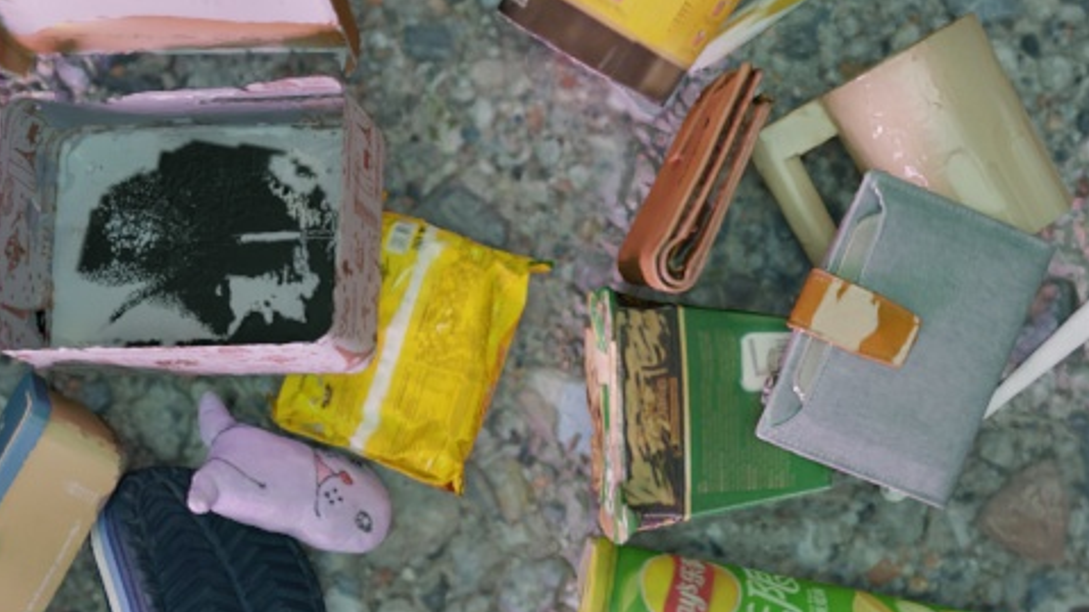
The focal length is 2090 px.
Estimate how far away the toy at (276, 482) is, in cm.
101.8
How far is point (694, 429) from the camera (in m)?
0.932
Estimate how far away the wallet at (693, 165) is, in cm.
96.2
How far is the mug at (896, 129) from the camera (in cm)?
99.3
